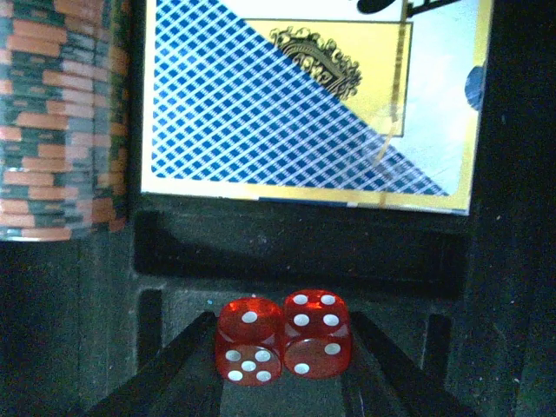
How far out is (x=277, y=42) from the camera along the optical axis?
89mm

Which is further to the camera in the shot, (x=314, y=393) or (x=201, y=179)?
(x=314, y=393)

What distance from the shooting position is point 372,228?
104mm

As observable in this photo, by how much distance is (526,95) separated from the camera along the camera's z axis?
0.093m

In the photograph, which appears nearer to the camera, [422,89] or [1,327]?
[422,89]

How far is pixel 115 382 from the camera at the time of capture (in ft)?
0.378

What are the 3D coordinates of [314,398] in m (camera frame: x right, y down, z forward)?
(0.012, 0.065, 0.115)

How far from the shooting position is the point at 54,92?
0.081m

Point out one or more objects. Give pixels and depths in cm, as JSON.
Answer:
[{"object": "blue-and-yellow card pack", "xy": [261, 113], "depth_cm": 9.1}]

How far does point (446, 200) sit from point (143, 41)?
9.3 centimetres

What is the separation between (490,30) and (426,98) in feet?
0.077

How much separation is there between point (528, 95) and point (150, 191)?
0.358 ft

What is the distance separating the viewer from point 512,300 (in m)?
0.103

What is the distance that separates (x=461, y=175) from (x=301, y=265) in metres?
0.053

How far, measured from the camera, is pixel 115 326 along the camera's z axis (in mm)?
112

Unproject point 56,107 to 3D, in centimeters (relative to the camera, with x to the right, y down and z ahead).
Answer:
(-5.4, -2.4, 8.1)

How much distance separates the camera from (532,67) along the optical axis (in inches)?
3.61
